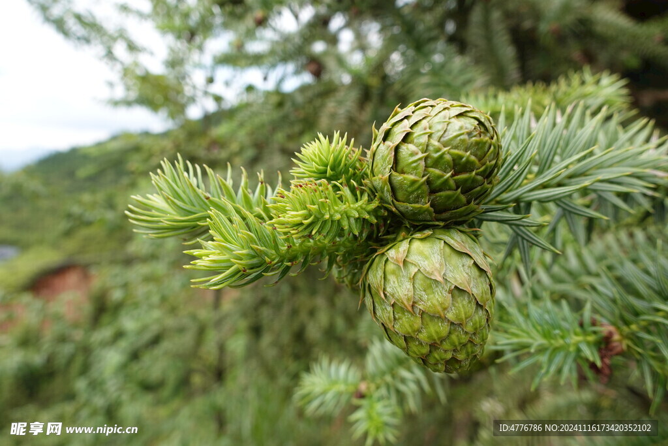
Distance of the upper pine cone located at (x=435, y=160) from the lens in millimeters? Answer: 97 mm
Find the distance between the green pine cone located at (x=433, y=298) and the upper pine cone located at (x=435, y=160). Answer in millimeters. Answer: 32 mm
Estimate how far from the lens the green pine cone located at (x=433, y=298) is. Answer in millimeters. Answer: 96 mm
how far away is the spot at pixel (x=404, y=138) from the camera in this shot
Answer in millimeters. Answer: 101 mm
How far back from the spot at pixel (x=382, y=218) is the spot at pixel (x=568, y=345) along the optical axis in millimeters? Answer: 26 mm
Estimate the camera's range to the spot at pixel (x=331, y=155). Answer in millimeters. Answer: 102 mm
